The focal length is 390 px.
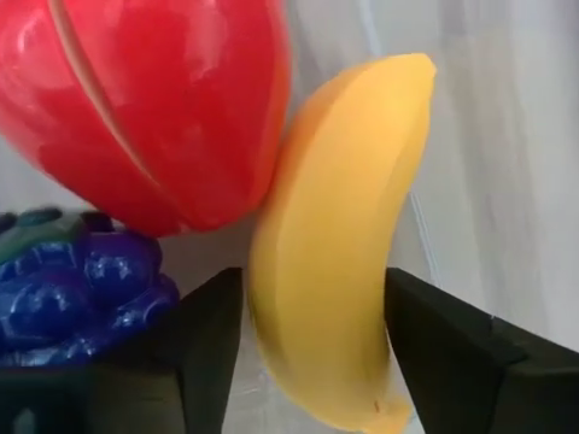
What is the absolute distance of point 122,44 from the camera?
0.060 metres

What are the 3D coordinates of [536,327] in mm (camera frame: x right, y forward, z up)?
(86, 136, -38)

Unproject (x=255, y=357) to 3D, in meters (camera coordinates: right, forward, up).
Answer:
(-0.011, 0.121, -0.044)

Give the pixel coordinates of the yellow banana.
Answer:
[323, 229]

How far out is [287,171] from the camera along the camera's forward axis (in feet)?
0.284

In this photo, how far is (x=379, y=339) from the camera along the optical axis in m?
0.100

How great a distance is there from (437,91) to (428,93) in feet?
0.101

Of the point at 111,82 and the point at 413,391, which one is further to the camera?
the point at 413,391

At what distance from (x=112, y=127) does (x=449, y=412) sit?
0.080 meters

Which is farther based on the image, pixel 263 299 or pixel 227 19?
pixel 263 299

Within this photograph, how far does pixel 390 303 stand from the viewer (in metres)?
0.100

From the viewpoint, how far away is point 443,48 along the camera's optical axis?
0.123 meters

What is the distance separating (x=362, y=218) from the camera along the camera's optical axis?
89mm

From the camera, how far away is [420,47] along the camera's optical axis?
0.121 meters

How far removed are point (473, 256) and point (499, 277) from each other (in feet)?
0.042

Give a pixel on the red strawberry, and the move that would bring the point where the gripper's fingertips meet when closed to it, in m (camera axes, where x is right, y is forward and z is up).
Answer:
(132, 103), offset (-0.033, -0.047, 0.038)

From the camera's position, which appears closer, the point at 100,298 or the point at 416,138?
the point at 100,298

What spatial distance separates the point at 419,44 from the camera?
12.1 centimetres

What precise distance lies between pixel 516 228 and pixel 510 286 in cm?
2.0
